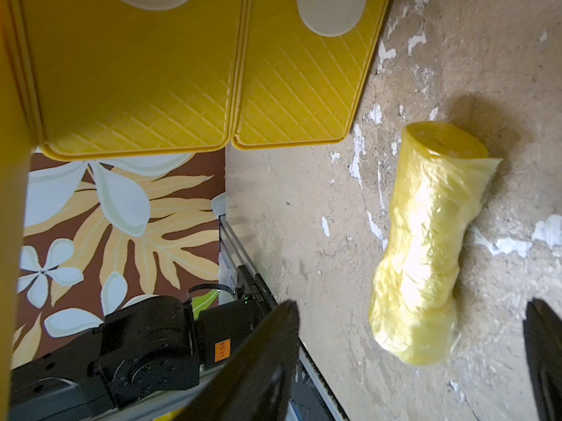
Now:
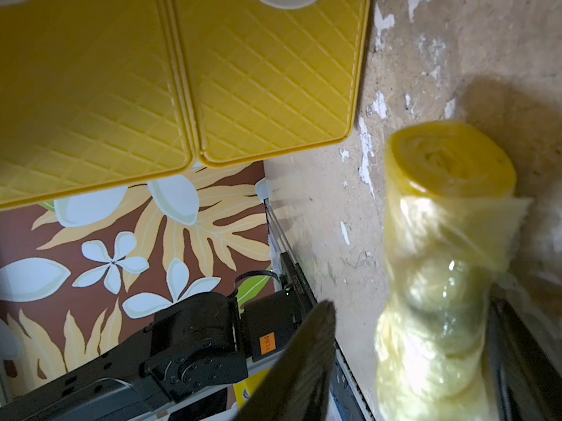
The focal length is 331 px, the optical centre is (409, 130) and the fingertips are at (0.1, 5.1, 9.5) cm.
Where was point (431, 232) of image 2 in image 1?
[441, 181]
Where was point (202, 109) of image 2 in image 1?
[246, 101]
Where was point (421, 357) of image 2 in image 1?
[419, 280]
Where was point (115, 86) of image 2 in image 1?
[193, 74]
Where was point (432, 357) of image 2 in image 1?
[427, 278]
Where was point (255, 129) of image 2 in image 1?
[279, 122]
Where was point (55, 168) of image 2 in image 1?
[129, 131]
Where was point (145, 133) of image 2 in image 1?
[201, 113]
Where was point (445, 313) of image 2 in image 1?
[439, 242]
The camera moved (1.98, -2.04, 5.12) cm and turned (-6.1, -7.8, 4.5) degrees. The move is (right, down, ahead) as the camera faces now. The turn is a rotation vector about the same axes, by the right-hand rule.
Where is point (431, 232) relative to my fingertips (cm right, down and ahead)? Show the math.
Match in image 1: (441, 181)
Lens distortion: small
Corrected for the turn = (441, 181) rotated by (6.1, 7.8, -4.5) degrees = (489, 142)
Disparity in y = 142 - 232 = -90 px
Pixels from centre = 142 - 130 = 12 px
Depth = (focal length · move down - pixels from centre · move ahead) / disparity = (331 · (-2.04) - 12 · 5.12) / (-90) = (-675.24 - 61.44) / (-90) = -736.68 / (-90) = 8.2 cm
Right of the camera = (x - centre x) · depth / focal length = (431 - 409) · 8.2 / 331 = 0.5 cm
Down from the camera = (y - centre y) · depth / focal length = (232 - 130) · 8.2 / 331 = 2.5 cm
Offset = (right, down, depth) - fingertips = (0.5, 2.5, 8.2) - (0.1, 5.1, 9.5) = (0.4, -2.6, -1.3) cm
Would the fingertips close on that exact spot? no
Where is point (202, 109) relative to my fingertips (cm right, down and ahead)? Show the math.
Match in image 1: (246, 101)
Lens distortion: small
Corrected for the turn = (246, 101) rotated by (6.1, 7.8, -4.5) degrees = (294, 78)
Disparity in x = 294 - 202 = 92 px
Pixels from centre = 294 - 409 = -115 px
Depth = (focal length · move right - pixels from centre · move ahead) / disparity = (331 · 1.98 - (-115) · 5.12) / 92 = (655.38 - (-588.8)) / 92 = 1244.18 / 92 = 13.5 cm
Right of the camera = (x - centre x) · depth / focal length = (202 - 409) · 13.5 / 331 = -8.4 cm
Down from the camera = (y - centre y) · depth / focal length = (109 - 130) · 13.5 / 331 = -0.9 cm
Offset = (right, down, depth) - fingertips = (-8.4, -0.9, 13.5) - (0.1, 5.1, 9.5) = (-8.5, -6.0, 4.0) cm
Would the fingertips close on that exact spot? no
